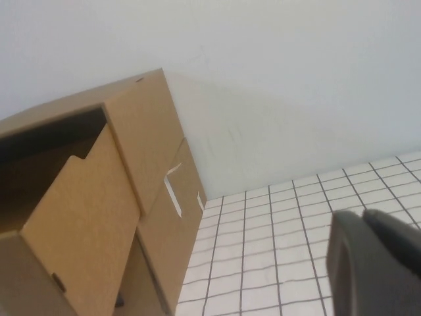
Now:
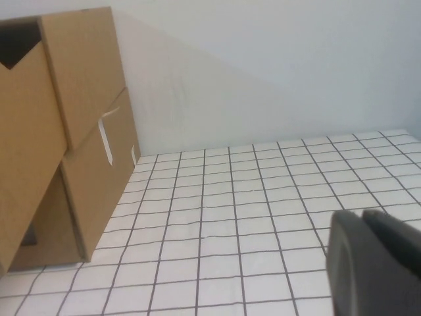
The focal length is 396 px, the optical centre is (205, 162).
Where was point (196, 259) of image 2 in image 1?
[277, 307]
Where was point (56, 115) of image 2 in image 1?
[127, 186]
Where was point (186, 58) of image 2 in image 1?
[238, 102]
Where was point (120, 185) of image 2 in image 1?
[192, 234]
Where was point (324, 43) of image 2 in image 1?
[376, 63]
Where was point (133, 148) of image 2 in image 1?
[198, 194]
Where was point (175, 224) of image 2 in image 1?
[251, 269]
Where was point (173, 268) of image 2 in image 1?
out of view
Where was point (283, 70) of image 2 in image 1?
[337, 97]
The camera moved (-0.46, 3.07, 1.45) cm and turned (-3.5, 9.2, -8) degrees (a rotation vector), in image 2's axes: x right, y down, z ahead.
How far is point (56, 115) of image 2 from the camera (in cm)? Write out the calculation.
Match in image 1: (127, 186)
Lens distortion: small
Corrected for the turn = (127, 186) rotated by (3.5, -9.2, 8) degrees = (57, 146)
Shift in y = 146 − 115 = 31 px
Pixels from centre = 146 − 162 = -16 px
Depth = (focal length × move down − pixels from centre × move ahead) / shift = (396 × 3.07 − (-16) × 1.45) / 31 = (1215.72 − (-23.2)) / 31 = 1238.92 / 31 = 40.0 cm
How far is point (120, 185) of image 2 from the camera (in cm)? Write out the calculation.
Match in image 1: (192, 234)
Lens distortion: small
Corrected for the turn = (192, 234) rotated by (3.5, -9.2, 8) degrees = (120, 203)
Shift in y = 203 − 185 = 18 px
Pixels from centre = 203 − 162 = 41 px
Depth = (focal length × move down − pixels from centre × move ahead) / shift = (396 × 3.07 − 41 × 1.45) / 18 = (1215.72 − 59.45) / 18 = 1156.27 / 18 = 64.2 cm
